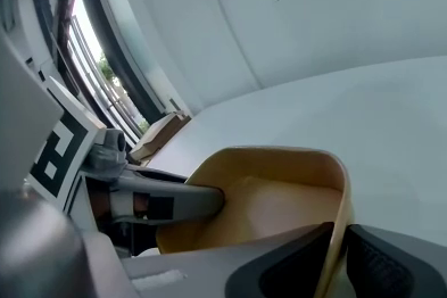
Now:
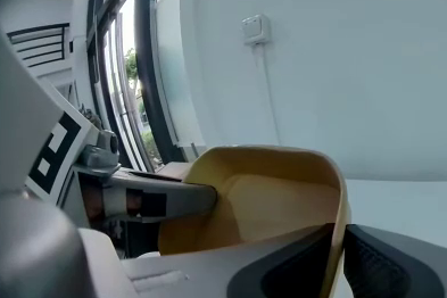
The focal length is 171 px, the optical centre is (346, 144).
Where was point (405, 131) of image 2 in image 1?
[392, 4]
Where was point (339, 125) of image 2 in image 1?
[306, 13]
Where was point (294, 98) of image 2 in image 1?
out of view
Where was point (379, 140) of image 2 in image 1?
[360, 21]
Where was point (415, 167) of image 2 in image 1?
[413, 54]
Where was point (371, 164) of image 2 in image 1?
[356, 56]
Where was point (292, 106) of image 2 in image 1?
[246, 7]
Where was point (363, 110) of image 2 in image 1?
out of view
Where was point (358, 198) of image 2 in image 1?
[338, 88]
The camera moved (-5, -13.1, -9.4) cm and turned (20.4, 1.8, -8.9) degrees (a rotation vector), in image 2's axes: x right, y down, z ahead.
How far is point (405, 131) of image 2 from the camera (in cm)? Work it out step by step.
In image 1: (392, 4)
Lens distortion: too large to triangulate
Depth ~ 51.8 cm
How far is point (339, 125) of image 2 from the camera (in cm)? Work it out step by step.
In image 1: (306, 13)
Lens distortion: too large to triangulate
Depth ~ 54.2 cm
